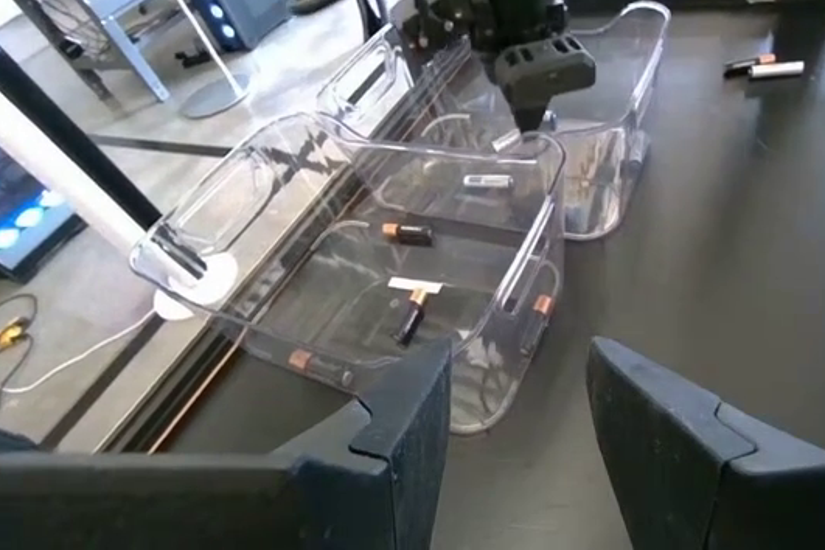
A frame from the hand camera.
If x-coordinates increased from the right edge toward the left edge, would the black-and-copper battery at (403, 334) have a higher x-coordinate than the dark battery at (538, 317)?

yes

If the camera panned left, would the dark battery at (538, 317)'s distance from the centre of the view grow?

yes

